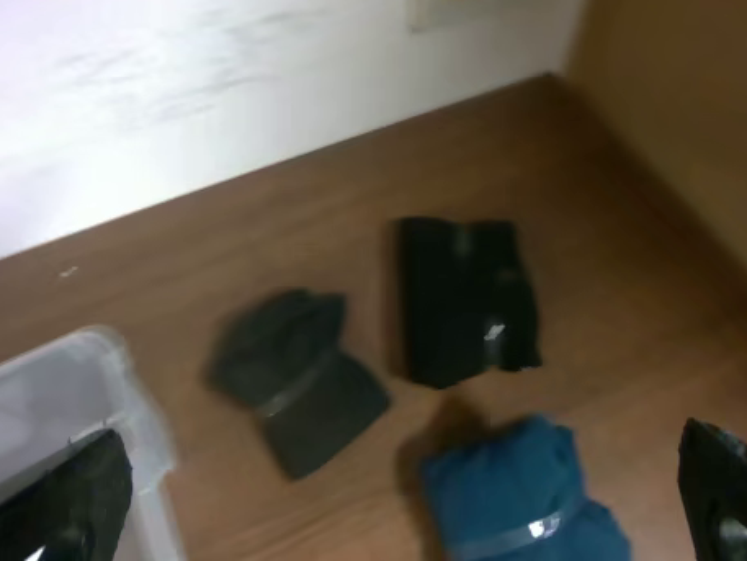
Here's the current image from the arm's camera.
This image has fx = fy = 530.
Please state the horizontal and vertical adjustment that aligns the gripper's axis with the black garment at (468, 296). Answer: right by 8.1 cm, then down by 16.9 cm
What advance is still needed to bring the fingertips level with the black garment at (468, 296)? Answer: about 38.2 cm
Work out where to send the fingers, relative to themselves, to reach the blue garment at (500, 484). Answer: right by 9.0 cm, then down by 24.8 cm, then forward by 22.5 cm
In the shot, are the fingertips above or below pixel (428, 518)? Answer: above
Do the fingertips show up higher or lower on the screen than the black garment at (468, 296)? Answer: lower
